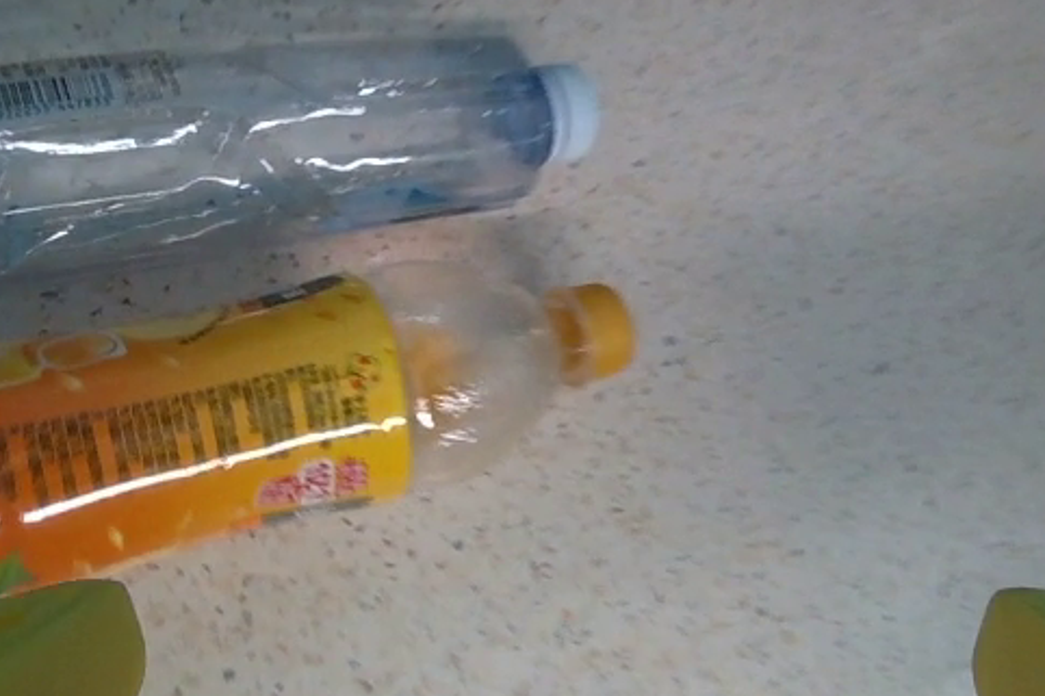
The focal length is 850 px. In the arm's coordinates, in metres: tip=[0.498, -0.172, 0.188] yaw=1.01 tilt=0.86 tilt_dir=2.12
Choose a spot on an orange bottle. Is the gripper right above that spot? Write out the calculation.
Orange bottle: pixel (178, 439)
Going straight down, the gripper lands at: (283, 585)
Offset right in the picture ≈ -0.035 m
Offset up in the picture ≈ 0.033 m
Picture right, in the arm's axes = (cos(yaw), sin(yaw)) = (cos(1.01), sin(1.01)) = (0.532, 0.847)
Picture up, in the arm's axes = (-sin(yaw), cos(yaw)) = (-0.847, 0.532)
Move = offset right * picture right + offset up * picture up = -0.035 * (0.532, 0.847) + 0.033 * (-0.847, 0.532) = (-0.047, -0.012) m
Target = tip + move = (0.498, -0.172) + (-0.047, -0.012) = (0.451, -0.184) m
Distance to move = sqrt((-0.047)^2 + (-0.012)^2) = 0.049 m
Lined up (within 0.02 m)? 0.049 >= 0.02, so no
